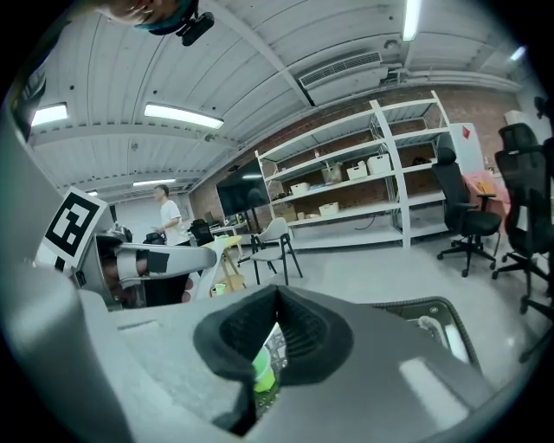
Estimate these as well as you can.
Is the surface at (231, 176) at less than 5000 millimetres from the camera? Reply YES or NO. YES.
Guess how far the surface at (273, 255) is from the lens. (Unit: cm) 135.9
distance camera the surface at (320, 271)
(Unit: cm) 155.2
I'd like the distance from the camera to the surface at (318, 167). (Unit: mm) 2124
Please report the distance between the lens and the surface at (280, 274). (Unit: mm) 1745
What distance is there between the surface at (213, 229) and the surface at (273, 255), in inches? 117.0
